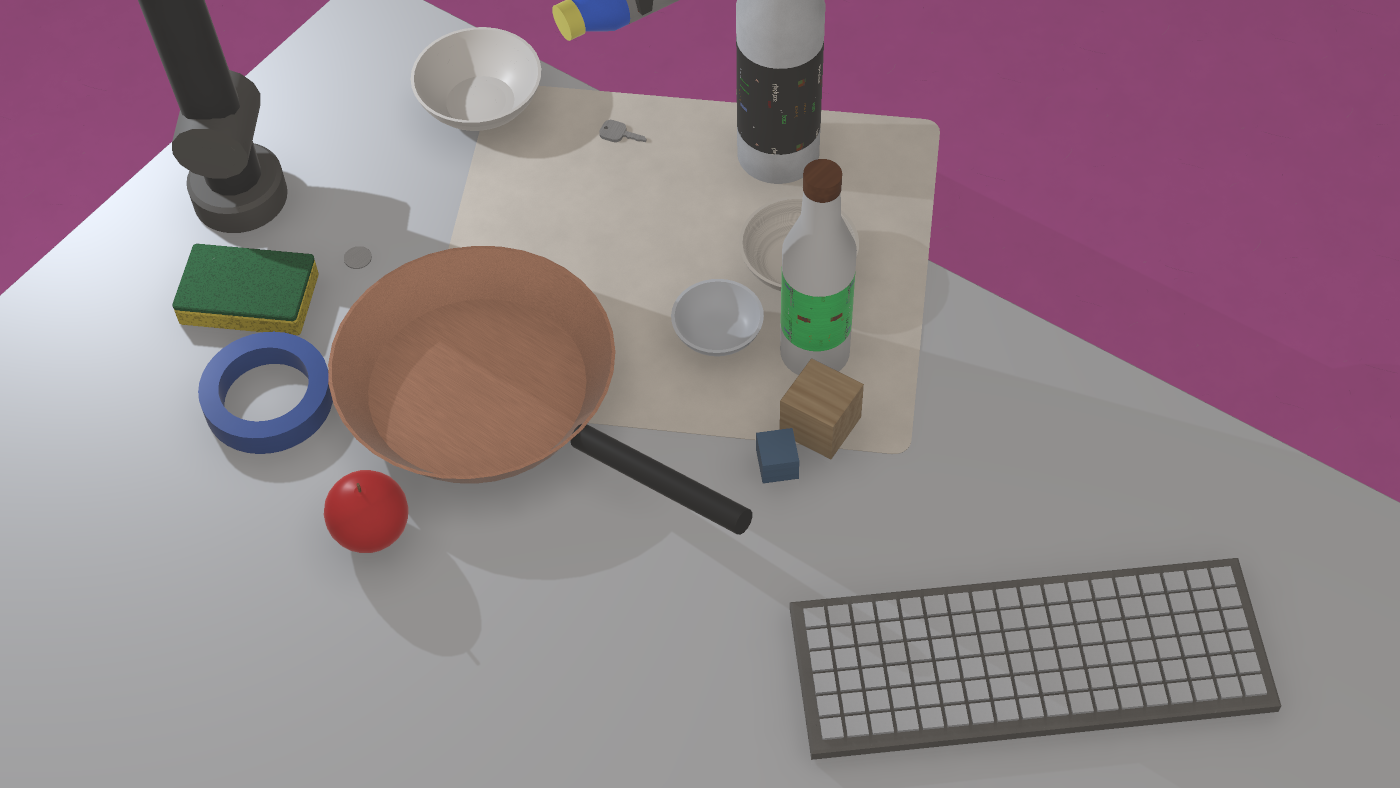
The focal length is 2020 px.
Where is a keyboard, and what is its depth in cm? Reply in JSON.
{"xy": [1030, 658], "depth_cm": 154.9}
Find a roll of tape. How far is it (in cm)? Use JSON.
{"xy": [254, 357], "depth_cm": 173.2}
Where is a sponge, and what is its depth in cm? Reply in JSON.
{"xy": [246, 289], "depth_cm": 175.6}
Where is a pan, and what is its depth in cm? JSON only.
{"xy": [489, 374], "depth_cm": 172.7}
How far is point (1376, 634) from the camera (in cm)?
157.3
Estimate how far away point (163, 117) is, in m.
2.90
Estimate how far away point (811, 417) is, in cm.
164.2
